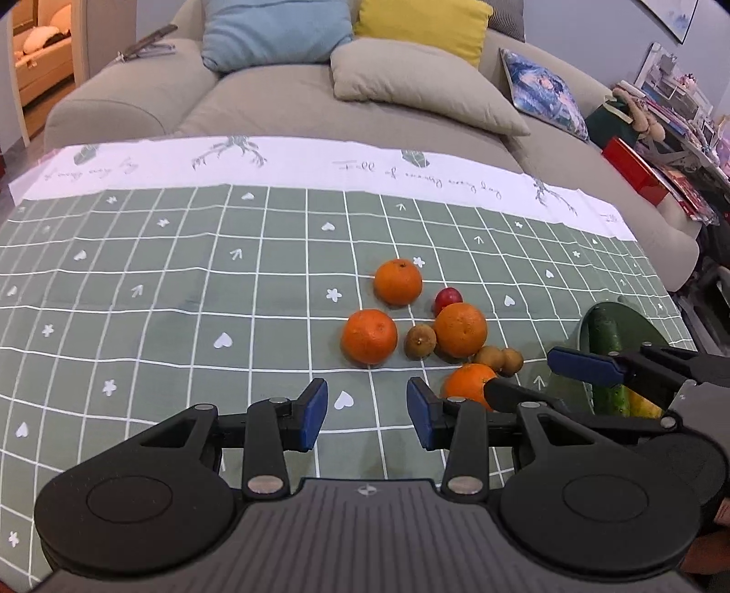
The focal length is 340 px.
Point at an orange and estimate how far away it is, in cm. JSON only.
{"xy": [368, 340], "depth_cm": 25.3}
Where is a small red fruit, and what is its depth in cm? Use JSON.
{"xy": [447, 297], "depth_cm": 30.6}
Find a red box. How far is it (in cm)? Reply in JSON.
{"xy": [634, 169], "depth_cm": 80.2}
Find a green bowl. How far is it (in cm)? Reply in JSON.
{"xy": [637, 330], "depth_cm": 28.4}
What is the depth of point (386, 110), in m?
0.613
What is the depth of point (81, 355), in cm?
21.4
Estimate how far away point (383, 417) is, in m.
0.250
